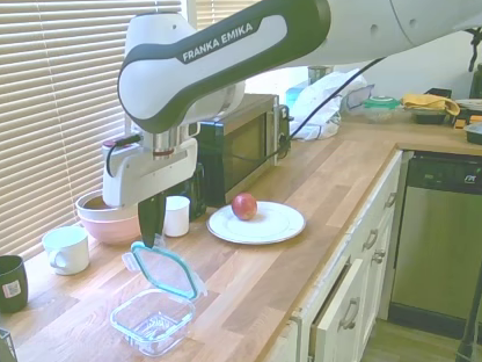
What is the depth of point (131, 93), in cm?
51.5
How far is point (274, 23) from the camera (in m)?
0.42
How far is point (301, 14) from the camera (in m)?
0.41
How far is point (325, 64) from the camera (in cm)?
45.3
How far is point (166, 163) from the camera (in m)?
0.71
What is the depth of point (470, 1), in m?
0.37
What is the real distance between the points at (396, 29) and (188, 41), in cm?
19.8
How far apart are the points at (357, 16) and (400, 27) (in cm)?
3.9
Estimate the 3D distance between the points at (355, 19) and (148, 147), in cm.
34.0
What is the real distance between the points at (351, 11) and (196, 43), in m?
0.15
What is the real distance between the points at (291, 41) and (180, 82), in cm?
12.6
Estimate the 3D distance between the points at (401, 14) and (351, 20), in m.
0.05
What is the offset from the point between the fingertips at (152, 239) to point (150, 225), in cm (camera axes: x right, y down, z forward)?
-0.1, -2.3, -2.9
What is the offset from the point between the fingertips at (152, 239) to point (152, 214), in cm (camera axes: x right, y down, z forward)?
0.4, -4.2, -4.4
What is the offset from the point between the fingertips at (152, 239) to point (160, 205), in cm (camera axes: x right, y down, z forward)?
1.6, -5.5, -3.1
